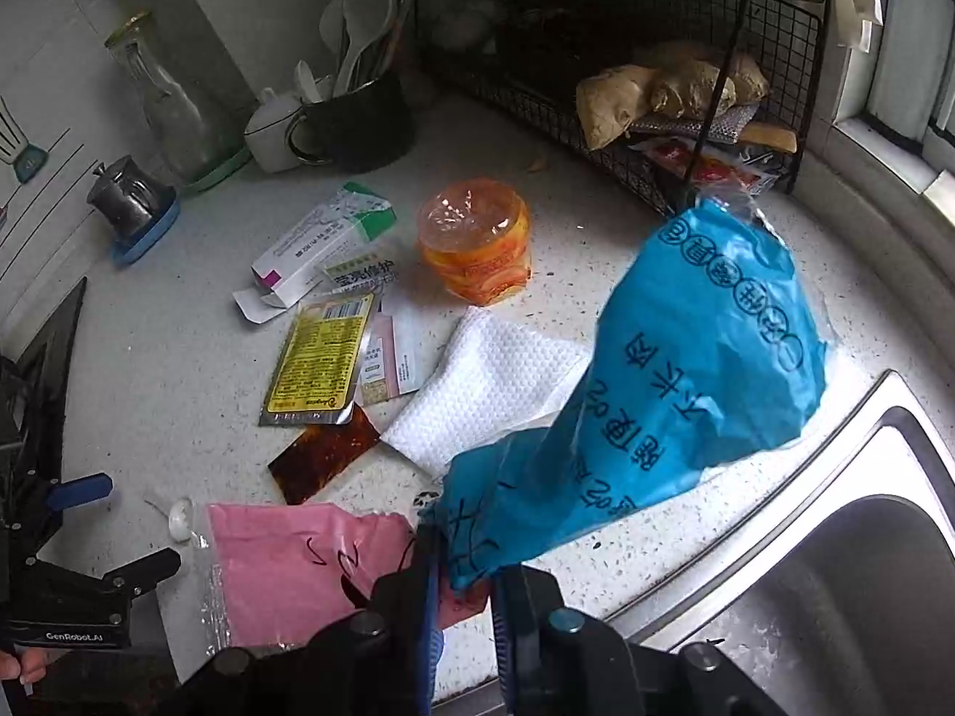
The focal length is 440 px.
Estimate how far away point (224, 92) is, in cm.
37.9
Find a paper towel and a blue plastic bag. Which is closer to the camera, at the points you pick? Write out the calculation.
Paper towel: pixel (502, 373), depth ≈ 24.5 cm
Blue plastic bag: pixel (704, 370), depth ≈ 5.6 cm
Compare the depths: 5.6 < 24.5
Answer: blue plastic bag
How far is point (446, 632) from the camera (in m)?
0.21
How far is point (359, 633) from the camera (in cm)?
7.3
